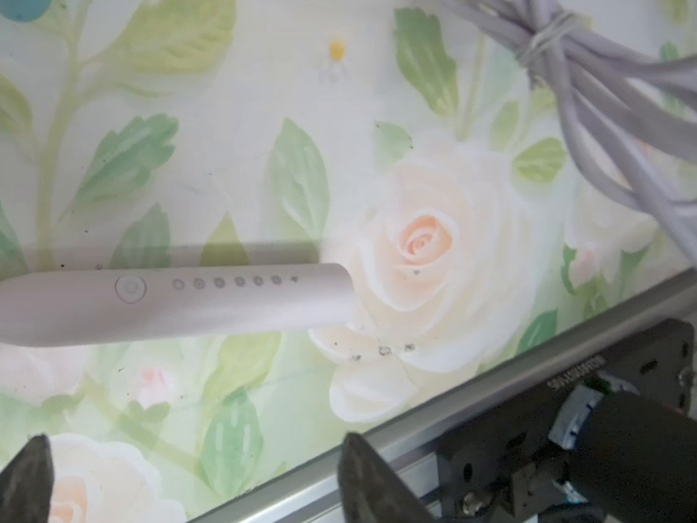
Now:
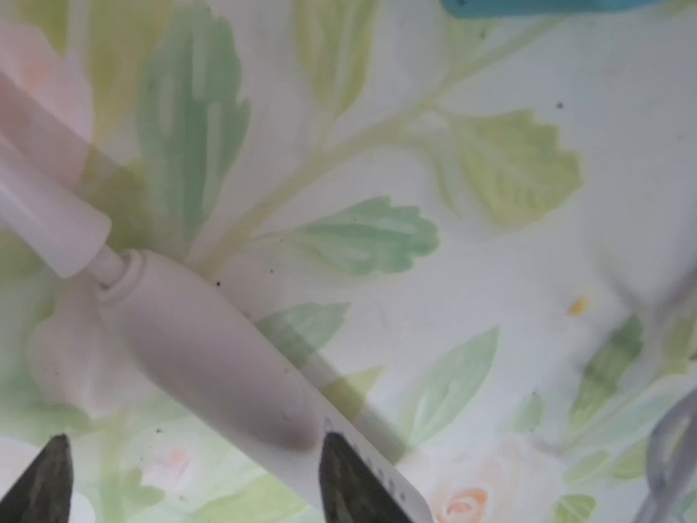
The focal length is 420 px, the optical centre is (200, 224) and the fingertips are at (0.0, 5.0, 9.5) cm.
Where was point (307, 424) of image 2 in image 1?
[153, 297]
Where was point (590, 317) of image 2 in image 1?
[358, 45]
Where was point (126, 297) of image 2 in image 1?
out of view
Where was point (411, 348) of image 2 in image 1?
[235, 186]
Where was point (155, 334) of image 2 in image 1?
[15, 322]
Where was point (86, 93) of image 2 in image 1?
out of view
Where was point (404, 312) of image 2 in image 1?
[203, 173]
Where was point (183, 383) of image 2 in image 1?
[70, 336]
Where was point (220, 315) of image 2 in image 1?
[50, 283]
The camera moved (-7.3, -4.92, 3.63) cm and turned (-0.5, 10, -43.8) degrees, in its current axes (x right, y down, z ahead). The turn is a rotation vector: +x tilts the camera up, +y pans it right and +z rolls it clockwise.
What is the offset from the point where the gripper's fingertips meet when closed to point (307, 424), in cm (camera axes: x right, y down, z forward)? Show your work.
In image 1: (153, 297)
Lens distortion: small
Without the rotation = (153, 297) rotated by (0.5, -10, 43.8) degrees = (45, 214)
Disparity in x = 45 - 307 = -262 px
Pixels from centre = 45 - 200 = -155 px
Depth = (focal length × move right - pixels from centre × move ahead) / disparity = (420 × (-7.3) - (-155) × 3.63) / (-262) = (-3066 - (-562.65)) / (-262) = -2503.35 / (-262) = 9.6 cm
Right of the camera ≈ 2.4 cm
Down from the camera ≈ 4.3 cm
From the fingertips = (right, down, depth) - fingertips = (2.4, 4.3, 9.6) - (0.0, 5.0, 9.5) = (2.4, -0.7, 0.1) cm
Between the fingers? maybe
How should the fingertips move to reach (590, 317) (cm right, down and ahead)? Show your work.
In image 1: (358, 45)
Lens distortion: small
Without the rotation = (358, 45) rotated by (0.5, -10, 43.8) degrees = (359, 177)
Disparity in x = 359 - 590 = -231 px
Pixels from centre = 359 - 200 = 159 px
Depth = (focal length × move right - pixels from centre × move ahead) / disparity = (420 × (-7.3) - 159 × 3.63) / (-231) = (-3066 - 577.17) / (-231) = -3643.17 / (-231) = 15.8 cm
Right of the camera ≈ 14.7 cm
Down from the camera ≈ 3.3 cm
From the fingertips = (right, down, depth) - fingertips = (14.7, 3.3, 15.8) - (0.0, 5.0, 9.5) = (14.7, -1.7, 6.3) cm
Between the fingers? no
